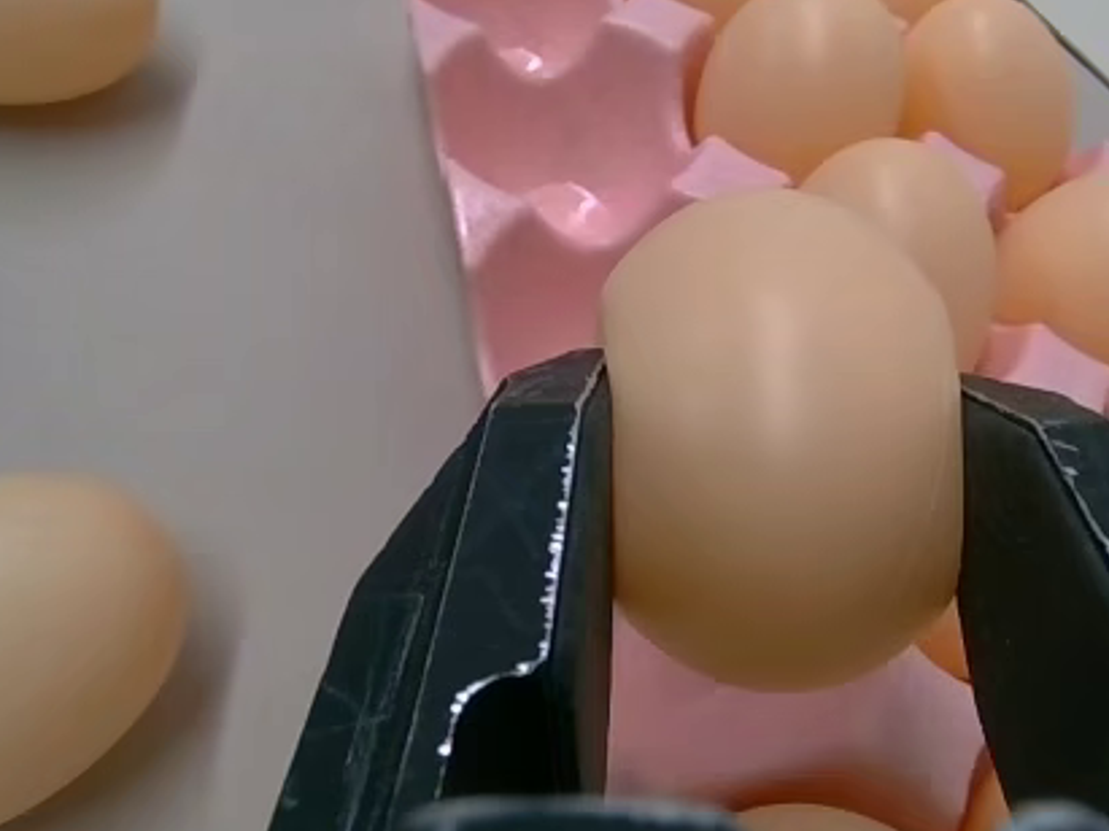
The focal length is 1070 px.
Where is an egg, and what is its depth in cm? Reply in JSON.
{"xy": [17, 600], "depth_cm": 12.3}
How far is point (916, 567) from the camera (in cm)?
8.7
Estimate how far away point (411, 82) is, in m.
0.238
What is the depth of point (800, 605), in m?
0.085
